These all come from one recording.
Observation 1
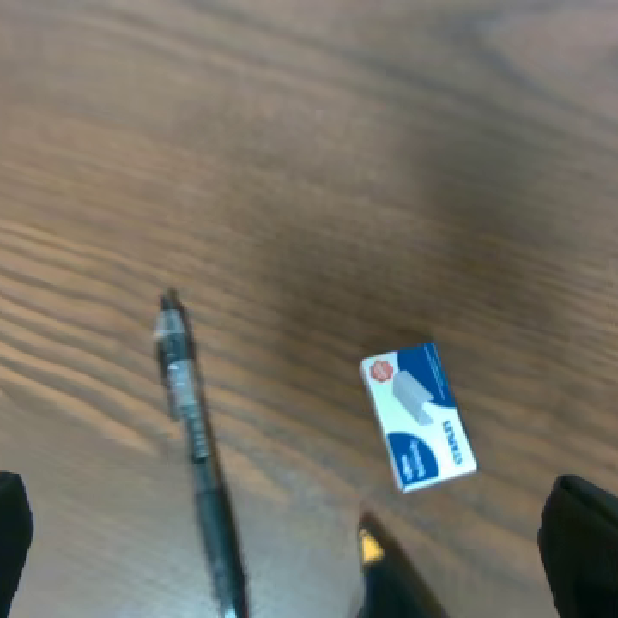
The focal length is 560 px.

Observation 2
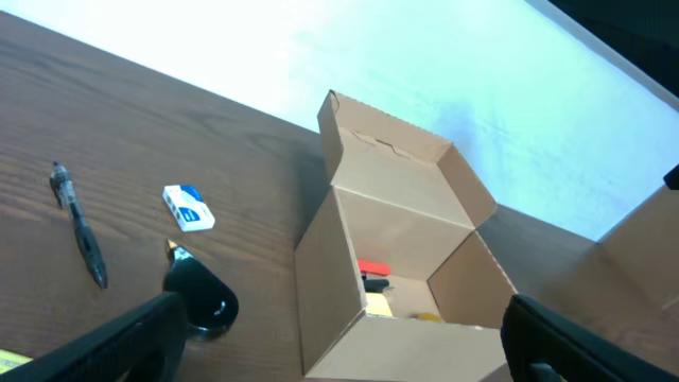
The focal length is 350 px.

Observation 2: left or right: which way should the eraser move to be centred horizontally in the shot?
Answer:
Right.
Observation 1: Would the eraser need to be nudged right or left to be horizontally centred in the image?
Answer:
Left.
